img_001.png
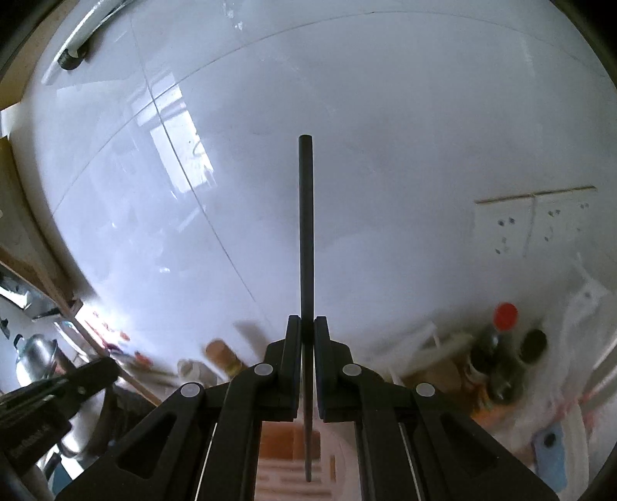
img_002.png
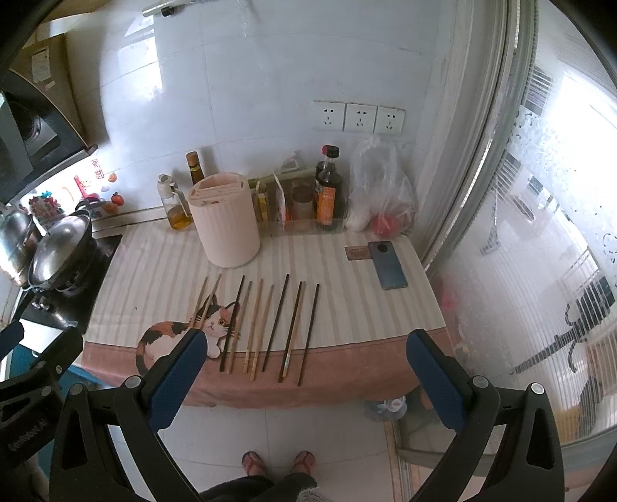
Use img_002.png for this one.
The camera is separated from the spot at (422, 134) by 58 centimeters.
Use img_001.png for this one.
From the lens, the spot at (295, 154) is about 18 centimeters away.
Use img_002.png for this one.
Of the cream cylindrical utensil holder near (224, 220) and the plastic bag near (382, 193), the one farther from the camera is the plastic bag.
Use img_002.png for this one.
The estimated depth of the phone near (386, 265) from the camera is 63 centimeters.
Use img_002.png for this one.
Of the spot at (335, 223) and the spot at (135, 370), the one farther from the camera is the spot at (335, 223).
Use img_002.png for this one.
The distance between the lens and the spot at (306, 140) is 62 centimeters.
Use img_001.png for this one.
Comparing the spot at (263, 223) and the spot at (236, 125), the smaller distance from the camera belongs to the spot at (236, 125).
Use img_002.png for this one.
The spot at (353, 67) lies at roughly 45 centimeters from the camera.
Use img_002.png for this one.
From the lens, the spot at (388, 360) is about 47 centimeters away.
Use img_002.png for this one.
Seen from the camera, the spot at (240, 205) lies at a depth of 51 centimeters.
